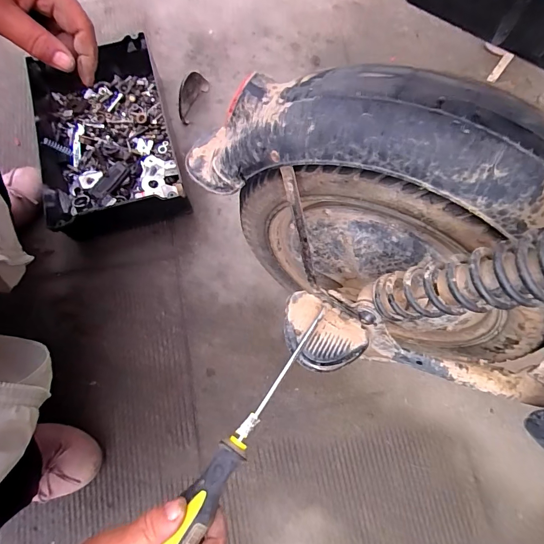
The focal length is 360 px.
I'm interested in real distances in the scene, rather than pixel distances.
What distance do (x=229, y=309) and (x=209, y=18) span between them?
1.981 feet

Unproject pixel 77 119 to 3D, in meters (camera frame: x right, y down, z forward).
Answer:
(-0.357, -0.279, 0.663)

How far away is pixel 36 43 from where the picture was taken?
0.282 m

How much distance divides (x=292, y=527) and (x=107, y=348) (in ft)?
1.263

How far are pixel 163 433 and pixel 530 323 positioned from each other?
49.4 centimetres

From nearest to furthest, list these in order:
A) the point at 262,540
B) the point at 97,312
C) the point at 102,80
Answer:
the point at 262,540 → the point at 97,312 → the point at 102,80

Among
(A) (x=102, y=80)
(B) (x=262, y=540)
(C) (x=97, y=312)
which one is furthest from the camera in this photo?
(A) (x=102, y=80)

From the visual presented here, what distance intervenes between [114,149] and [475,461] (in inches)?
30.55

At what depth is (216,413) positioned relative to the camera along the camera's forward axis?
1.807 feet

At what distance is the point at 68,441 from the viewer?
507 millimetres

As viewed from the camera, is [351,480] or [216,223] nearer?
[351,480]

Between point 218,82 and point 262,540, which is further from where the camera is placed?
point 218,82

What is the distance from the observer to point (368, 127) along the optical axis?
243 mm

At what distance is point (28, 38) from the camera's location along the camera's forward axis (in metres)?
0.279

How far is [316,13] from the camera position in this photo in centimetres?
76.1

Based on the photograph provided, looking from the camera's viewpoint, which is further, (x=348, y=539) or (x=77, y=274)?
(x=77, y=274)

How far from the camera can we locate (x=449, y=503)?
1.716 ft

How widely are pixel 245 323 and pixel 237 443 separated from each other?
0.296 meters

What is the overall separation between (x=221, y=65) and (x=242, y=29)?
0.322 feet

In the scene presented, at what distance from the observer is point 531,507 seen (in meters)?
0.523

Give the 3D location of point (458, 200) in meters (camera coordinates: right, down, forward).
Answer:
(0.126, -0.049, 0.245)

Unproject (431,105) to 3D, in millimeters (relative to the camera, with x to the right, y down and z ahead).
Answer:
(102, -107, 231)

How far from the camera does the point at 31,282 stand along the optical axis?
60.3 cm
